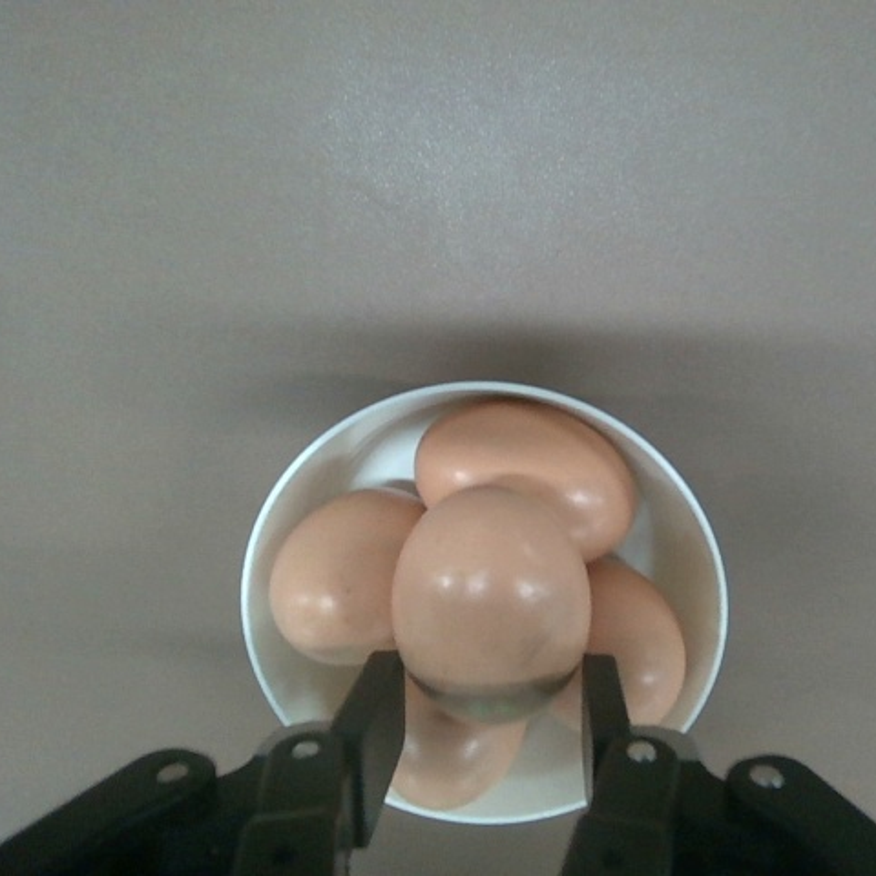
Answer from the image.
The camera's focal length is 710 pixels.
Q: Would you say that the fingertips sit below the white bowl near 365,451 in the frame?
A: yes
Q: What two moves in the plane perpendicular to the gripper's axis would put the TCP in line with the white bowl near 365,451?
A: 3.6 cm to the left, 5.4 cm up
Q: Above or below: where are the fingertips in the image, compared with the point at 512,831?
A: above
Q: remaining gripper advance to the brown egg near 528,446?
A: 0.7 cm
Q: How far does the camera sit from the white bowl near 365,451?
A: 18.6 cm
